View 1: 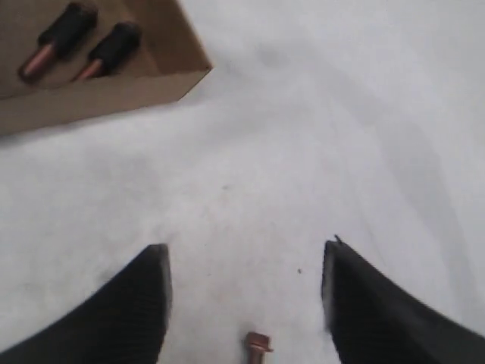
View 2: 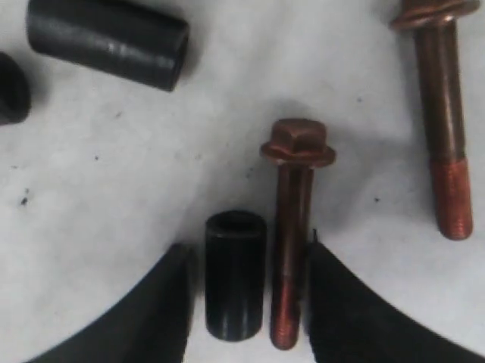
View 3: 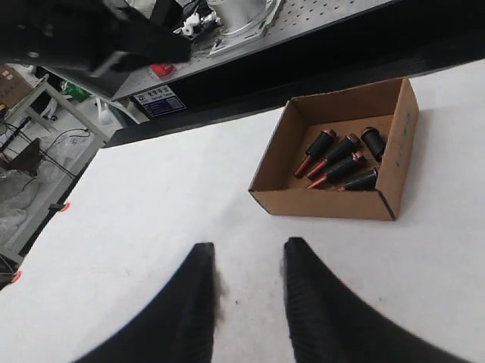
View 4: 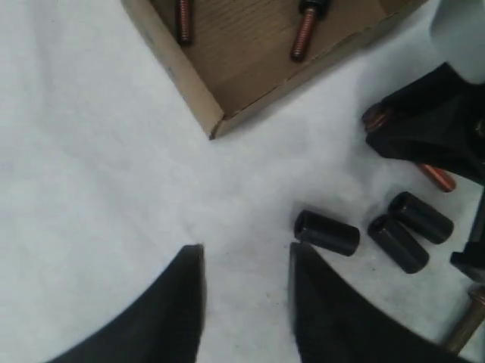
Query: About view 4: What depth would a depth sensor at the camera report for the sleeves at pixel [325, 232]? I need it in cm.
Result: 21.3 centimetres
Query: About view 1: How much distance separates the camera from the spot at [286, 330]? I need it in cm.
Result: 27.9 centimetres
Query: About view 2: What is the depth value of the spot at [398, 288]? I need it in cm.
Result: 13.1 centimetres
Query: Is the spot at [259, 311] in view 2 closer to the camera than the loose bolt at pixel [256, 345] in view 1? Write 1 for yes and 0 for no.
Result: 1
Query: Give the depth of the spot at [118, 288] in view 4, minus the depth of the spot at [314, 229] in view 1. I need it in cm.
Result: -13.5 centimetres
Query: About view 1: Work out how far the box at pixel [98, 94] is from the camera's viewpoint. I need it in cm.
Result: 21.8 centimetres
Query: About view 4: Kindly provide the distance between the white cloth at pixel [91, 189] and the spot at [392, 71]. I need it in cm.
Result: 19.9 centimetres
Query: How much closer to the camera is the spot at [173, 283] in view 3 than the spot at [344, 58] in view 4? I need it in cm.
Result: 14.7 centimetres
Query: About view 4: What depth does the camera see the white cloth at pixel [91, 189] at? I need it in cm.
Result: 20.5 centimetres
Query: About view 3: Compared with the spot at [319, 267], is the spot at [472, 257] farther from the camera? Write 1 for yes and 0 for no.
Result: 1
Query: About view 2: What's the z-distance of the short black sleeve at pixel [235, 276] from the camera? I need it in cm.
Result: 10.5 centimetres
